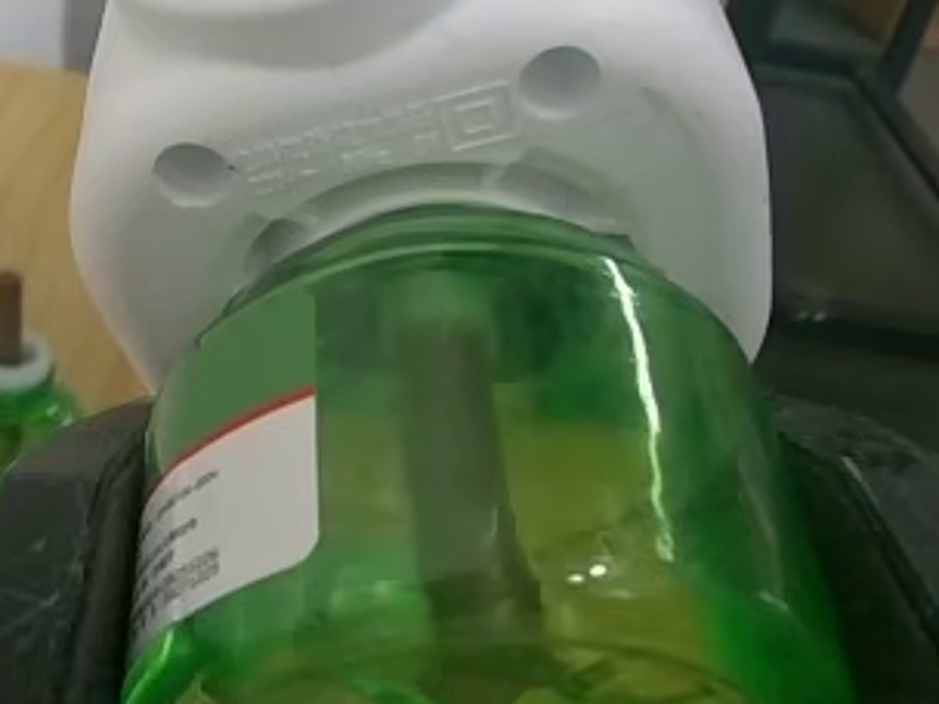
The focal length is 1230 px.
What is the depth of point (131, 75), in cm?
7.9
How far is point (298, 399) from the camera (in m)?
0.071
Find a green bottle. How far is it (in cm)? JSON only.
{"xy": [483, 612], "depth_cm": 6.0}
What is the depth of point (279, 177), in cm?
8.0
